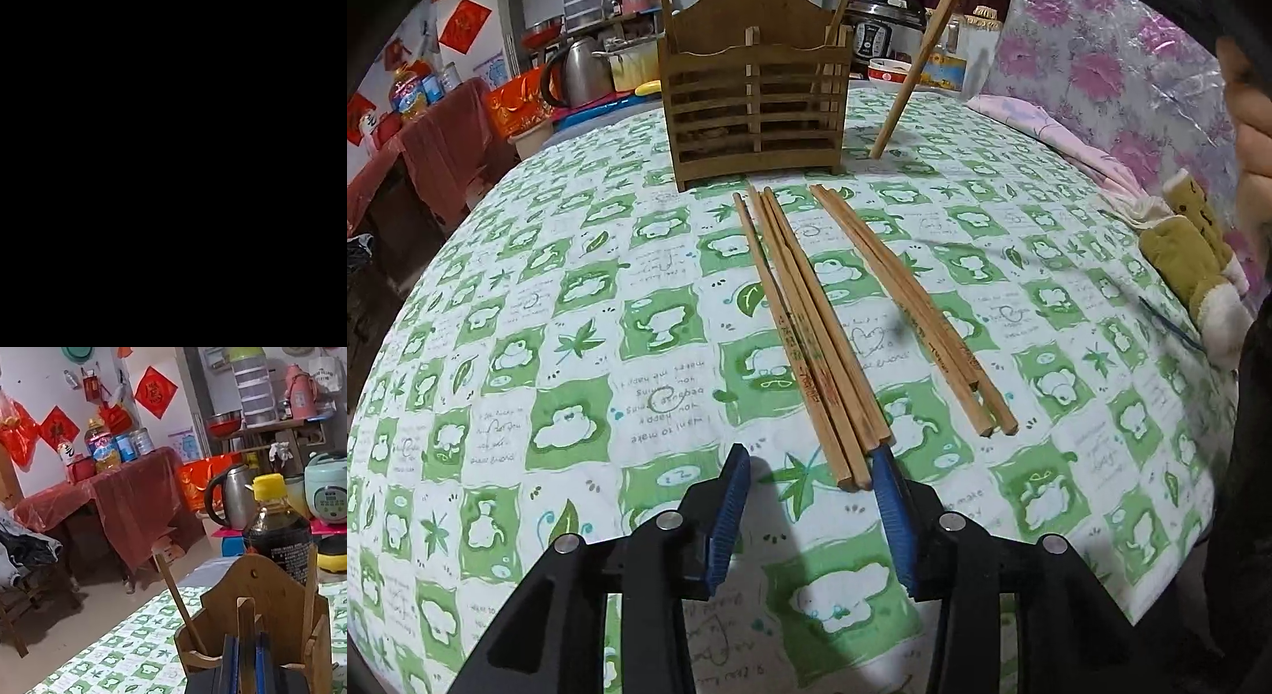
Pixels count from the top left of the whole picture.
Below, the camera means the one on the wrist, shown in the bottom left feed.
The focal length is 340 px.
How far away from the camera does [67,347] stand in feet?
9.155

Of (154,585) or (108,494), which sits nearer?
(108,494)

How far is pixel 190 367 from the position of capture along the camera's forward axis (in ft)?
8.265

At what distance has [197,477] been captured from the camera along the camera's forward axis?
227.8cm

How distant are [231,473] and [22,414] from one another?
81.39 inches

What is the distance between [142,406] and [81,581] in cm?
148.5

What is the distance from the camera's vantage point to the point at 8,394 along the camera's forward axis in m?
2.375

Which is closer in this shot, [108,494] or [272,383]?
[108,494]

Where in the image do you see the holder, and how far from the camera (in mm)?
(275, 603), 315 mm

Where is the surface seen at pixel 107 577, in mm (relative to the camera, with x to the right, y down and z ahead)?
(-514, 419, 2556)

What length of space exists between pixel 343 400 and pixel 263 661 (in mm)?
2516

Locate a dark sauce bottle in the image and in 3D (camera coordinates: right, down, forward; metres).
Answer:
[278,536], at (0.103, 0.015, 0.321)

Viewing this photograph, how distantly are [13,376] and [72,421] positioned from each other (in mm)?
714

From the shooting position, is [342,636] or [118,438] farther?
[118,438]

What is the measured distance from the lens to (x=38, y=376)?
2593 millimetres

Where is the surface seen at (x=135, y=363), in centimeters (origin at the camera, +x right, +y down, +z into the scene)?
(-36.4, -129.7, 260.0)

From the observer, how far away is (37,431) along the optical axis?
8.557 feet

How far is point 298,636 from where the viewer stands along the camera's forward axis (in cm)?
30.7

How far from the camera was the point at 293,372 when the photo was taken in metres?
1.943
